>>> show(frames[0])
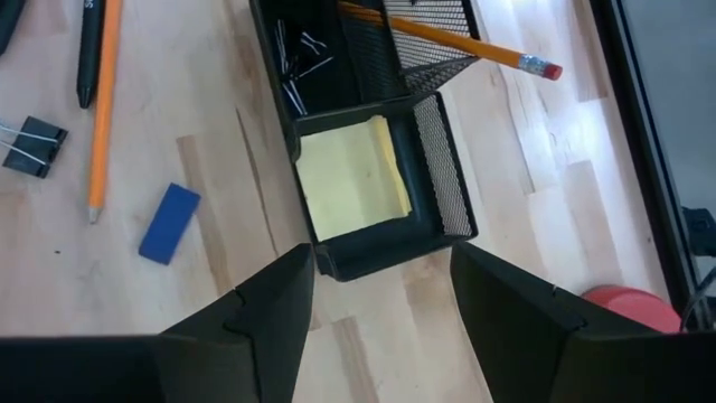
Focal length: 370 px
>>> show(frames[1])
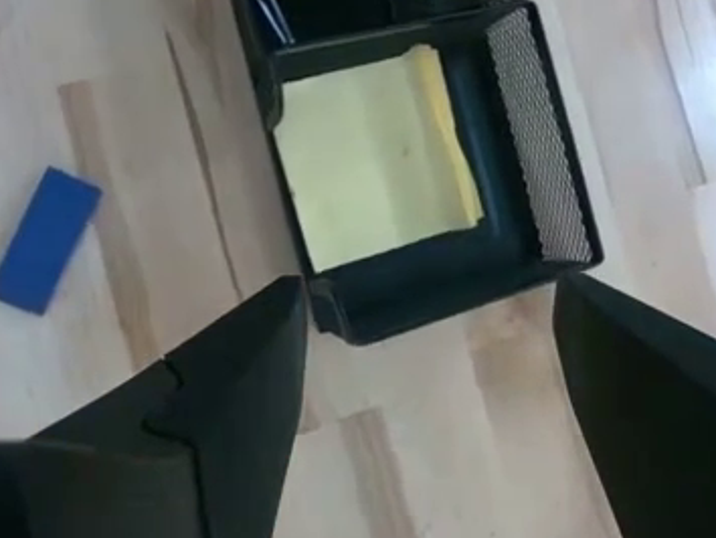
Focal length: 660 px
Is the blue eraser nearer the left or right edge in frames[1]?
left
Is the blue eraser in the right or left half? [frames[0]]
left
